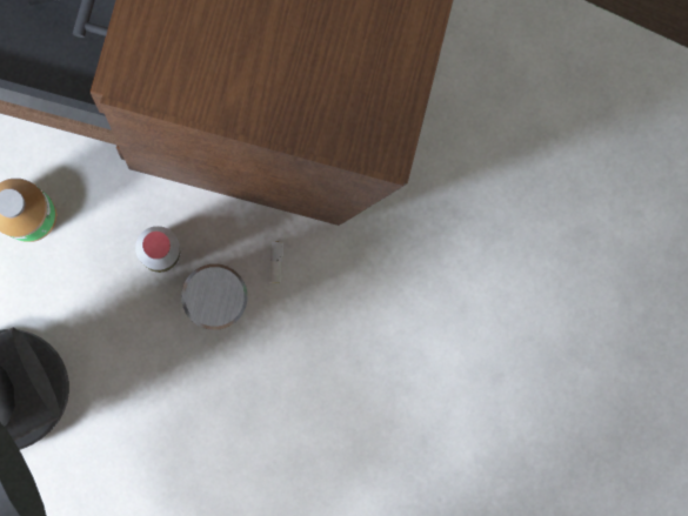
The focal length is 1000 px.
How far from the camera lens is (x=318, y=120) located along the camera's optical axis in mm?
861

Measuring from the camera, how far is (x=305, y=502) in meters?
1.223

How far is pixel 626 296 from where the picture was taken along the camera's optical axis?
129.9 cm

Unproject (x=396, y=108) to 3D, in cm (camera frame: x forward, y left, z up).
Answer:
(87.2, -4.6, 13.0)

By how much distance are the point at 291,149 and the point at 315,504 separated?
540 mm

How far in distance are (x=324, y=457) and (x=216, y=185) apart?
0.359 meters

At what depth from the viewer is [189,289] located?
110.8 cm

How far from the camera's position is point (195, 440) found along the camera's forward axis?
1.207 meters

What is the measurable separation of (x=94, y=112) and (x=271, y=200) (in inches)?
11.02

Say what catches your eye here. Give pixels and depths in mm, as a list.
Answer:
- can [214,296]: 1111 mm
- bottle [20,210]: 1062 mm

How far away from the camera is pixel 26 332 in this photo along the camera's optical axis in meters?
1.170

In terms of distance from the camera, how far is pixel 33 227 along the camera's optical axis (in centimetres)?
109.9

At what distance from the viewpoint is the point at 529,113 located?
1.294 m

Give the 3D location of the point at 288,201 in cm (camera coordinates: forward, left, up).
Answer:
(114.4, 6.3, 6.5)

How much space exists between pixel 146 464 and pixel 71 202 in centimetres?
33.0
